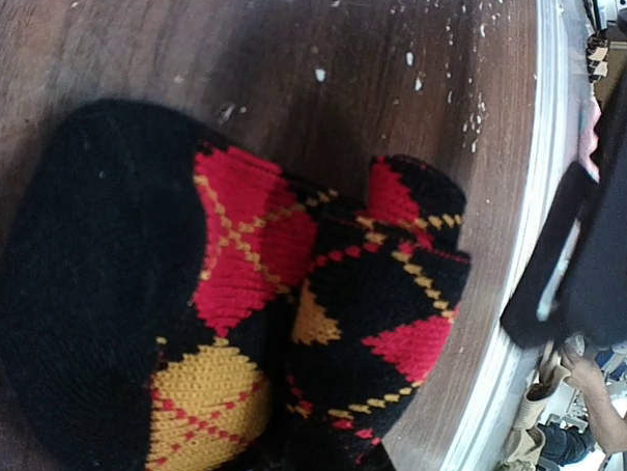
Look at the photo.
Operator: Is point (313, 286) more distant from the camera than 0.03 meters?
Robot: yes
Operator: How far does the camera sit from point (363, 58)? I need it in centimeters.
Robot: Maybe 8.9 centimeters.
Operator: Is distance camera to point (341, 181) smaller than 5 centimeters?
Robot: no
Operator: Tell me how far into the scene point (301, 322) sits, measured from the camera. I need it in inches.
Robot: Roughly 2.7 inches from the viewpoint.
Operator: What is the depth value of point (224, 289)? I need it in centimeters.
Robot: Point (224, 289) sits about 6.3 centimeters away.
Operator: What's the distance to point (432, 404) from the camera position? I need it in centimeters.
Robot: I'd say 17.0 centimeters.
